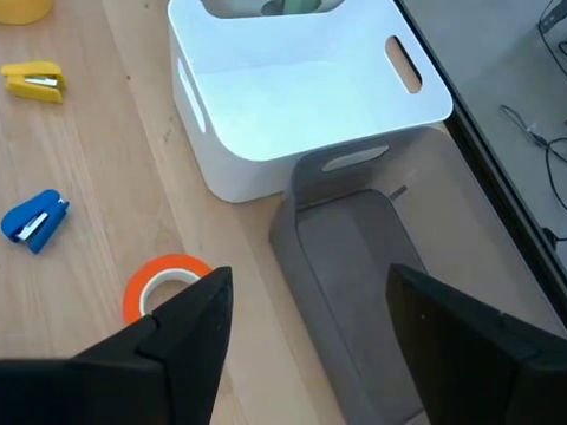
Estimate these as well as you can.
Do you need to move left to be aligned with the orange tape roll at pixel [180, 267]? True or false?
true
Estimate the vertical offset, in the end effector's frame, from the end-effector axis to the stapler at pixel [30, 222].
It's 0.032 metres down.
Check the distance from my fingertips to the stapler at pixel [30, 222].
Close to 0.207 metres.
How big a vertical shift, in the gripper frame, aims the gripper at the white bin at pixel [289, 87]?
I'd say 0.042 metres up.
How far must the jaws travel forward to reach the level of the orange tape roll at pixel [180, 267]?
I'd say 0.122 metres.
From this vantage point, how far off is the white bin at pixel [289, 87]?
Its depth is about 0.358 metres.
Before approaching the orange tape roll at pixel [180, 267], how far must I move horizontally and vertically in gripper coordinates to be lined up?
Shift 0.070 metres left and 0.062 metres down.
